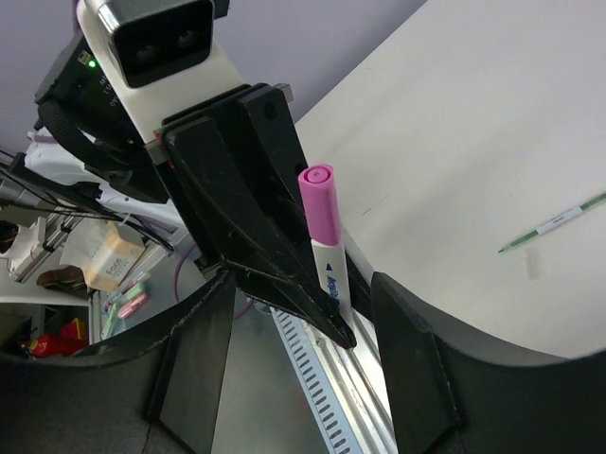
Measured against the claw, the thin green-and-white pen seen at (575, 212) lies right.
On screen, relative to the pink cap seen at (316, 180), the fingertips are lower.
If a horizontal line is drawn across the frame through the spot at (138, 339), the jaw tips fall above it.
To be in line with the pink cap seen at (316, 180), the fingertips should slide 0.5 centimeters to the right.
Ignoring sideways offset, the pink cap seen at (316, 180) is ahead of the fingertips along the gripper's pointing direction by 0.8 centimeters.
